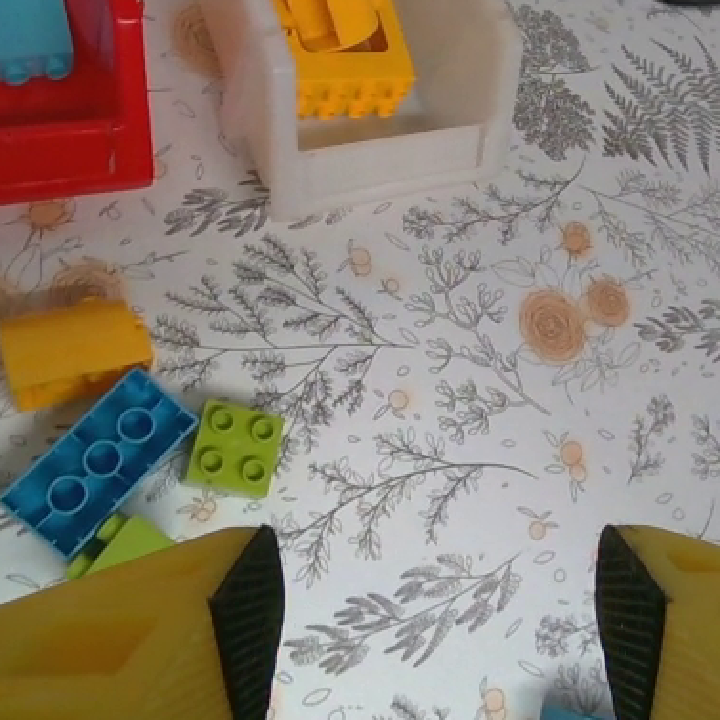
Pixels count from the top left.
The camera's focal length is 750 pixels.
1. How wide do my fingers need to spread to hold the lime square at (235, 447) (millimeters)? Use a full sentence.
Side to side, the width of the lime square at (235, 447) is about 33 mm.
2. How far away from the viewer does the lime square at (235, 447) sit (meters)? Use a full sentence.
The camera is separated from the lime square at (235, 447) by 0.284 m.
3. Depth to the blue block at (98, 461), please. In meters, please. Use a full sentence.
Relative to the camera, the blue block at (98, 461) sits at a depth of 0.264 m.
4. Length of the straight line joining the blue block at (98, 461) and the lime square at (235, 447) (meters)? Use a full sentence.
distance from the blue block at (98, 461) to the lime square at (235, 447) is roughly 0.049 m
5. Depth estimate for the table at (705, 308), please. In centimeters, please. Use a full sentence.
The table at (705, 308) has a depth from the camera of 43.6 cm.
